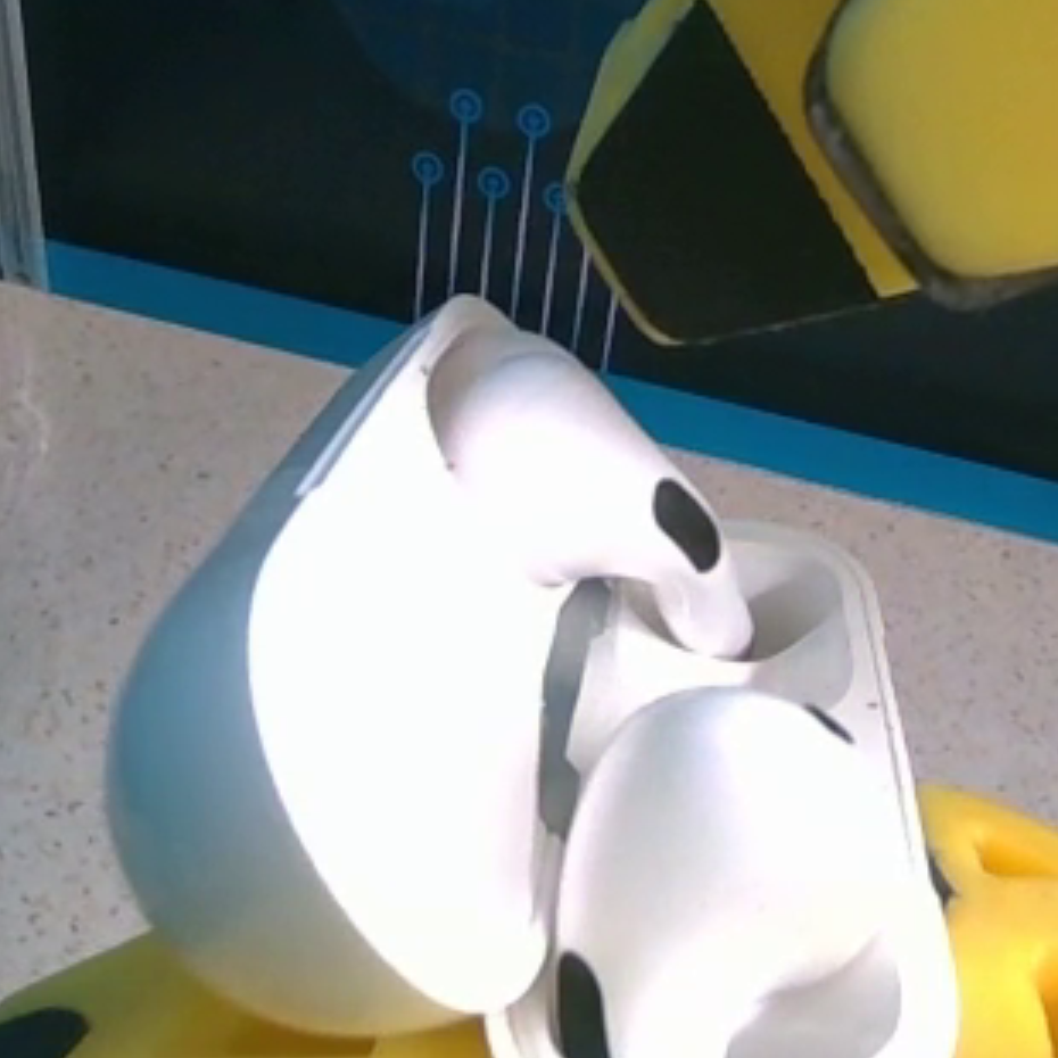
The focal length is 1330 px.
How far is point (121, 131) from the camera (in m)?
0.733
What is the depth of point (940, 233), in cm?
6.9
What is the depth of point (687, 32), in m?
0.103
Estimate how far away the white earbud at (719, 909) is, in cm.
5.9
